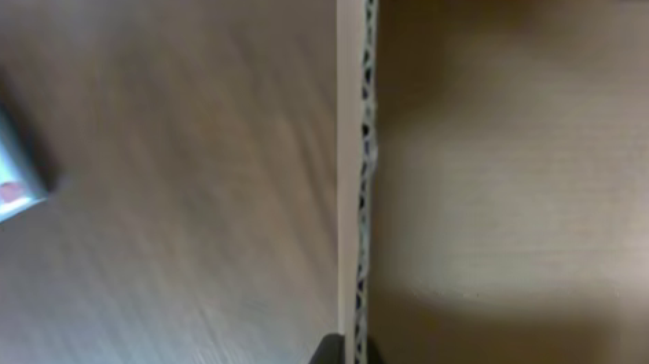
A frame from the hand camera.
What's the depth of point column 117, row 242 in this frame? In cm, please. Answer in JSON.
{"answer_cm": 21}
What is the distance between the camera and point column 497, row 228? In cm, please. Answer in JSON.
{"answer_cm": 16}
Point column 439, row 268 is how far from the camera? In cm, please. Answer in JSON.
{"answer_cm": 17}
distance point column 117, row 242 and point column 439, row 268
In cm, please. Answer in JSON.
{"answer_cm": 14}
